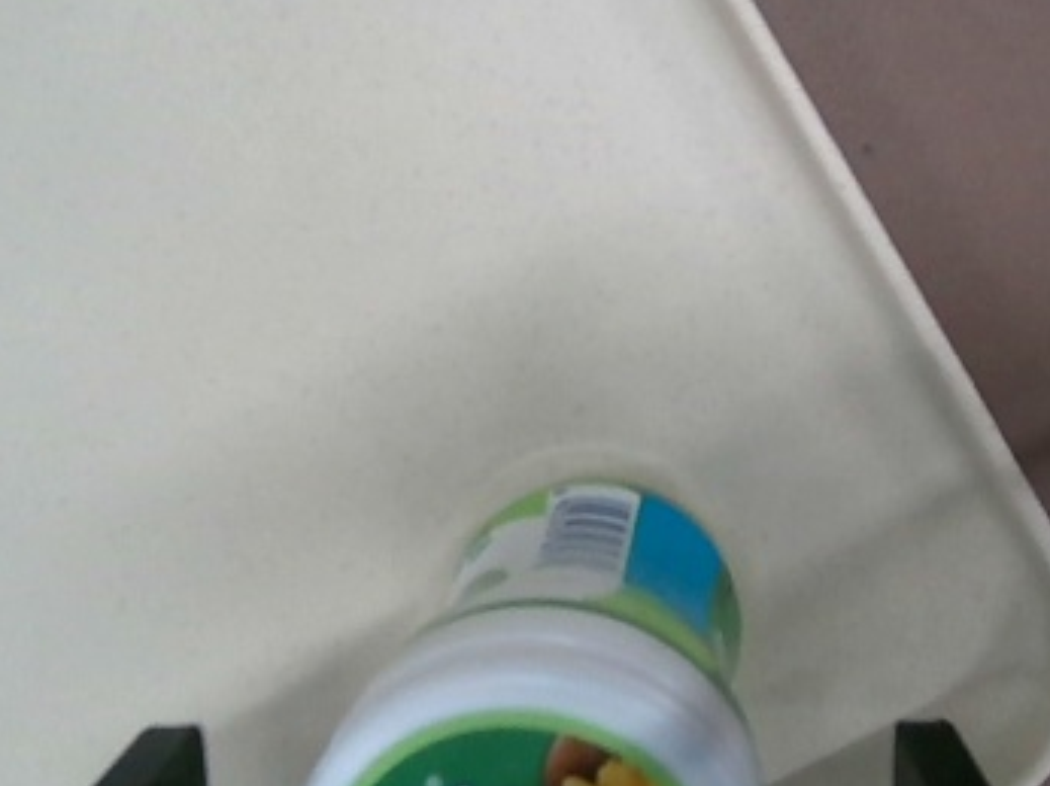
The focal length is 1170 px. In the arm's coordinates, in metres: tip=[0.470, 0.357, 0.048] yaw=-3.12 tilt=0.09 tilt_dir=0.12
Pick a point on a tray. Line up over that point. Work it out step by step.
Tray: at (235, 125)
Spot straight below the gripper: (562, 734)
Offset right in the image ≈ -0.060 m
Offset up in the image ≈ 0.082 m
Image right, in the arm's axes = (cos(yaw), sin(yaw)) = (cos(-3.12), sin(-3.12)) = (-1.000, -0.022)
Image up, in the arm's axes = (-sin(yaw), cos(yaw)) = (0.022, -1.000)
Move = offset right × image right + offset up × image up = -0.060 × (-1.000, -0.022) + 0.082 × (0.022, -1.000) = (0.062, -0.081) m
Goal = tip + move = (0.470, 0.357) + (0.062, -0.081) = (0.532, 0.276) m
Length of the move = √(0.062² + (-0.081)²) = 0.102 m
Lined up before moving (within 0.02 m)? 0.102 ≥ 0.02, so no
